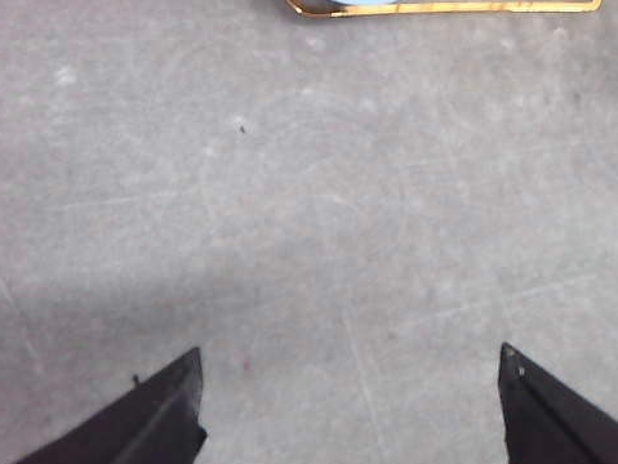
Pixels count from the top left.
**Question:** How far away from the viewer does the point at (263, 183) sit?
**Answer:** 0.284 meters

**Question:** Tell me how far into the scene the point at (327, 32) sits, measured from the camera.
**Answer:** 0.324 meters

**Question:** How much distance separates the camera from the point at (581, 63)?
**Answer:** 0.373 meters

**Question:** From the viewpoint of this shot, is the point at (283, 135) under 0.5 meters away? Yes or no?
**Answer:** Yes

